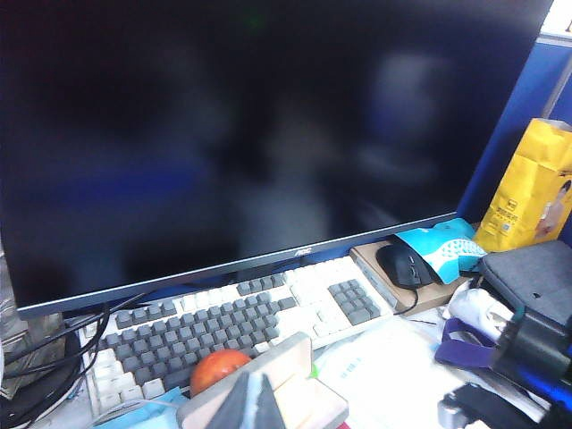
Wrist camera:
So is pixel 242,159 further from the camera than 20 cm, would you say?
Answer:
yes
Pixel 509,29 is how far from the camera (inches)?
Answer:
19.1 in
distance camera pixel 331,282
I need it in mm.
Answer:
675 mm
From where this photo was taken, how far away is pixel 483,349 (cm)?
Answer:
57.3 cm
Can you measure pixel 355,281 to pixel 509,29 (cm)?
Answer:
41.9 cm
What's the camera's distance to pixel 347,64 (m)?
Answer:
0.393 m
